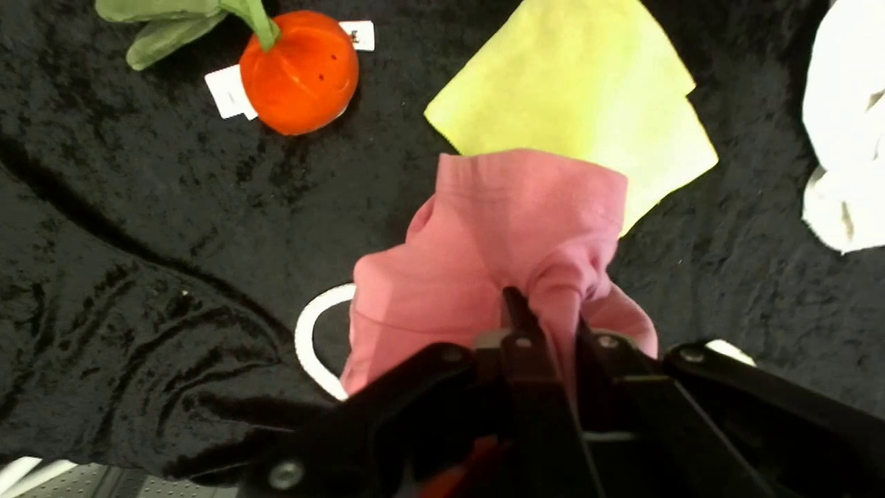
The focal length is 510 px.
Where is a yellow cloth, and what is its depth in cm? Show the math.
Location: (570, 88)
Endpoints: (499, 30), (673, 190)
Apparent span = √((673 - 499)² + (190 - 30)²) = 236 px
Real span ≈ 19.7 cm
Distance = focal length · real span / apparent span = 510 · 19.7 / 236 = 42.6 cm
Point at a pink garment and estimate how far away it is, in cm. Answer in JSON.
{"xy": [514, 227], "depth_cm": 16.9}
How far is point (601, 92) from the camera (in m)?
0.393
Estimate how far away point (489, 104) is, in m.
0.398
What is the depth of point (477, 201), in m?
0.179
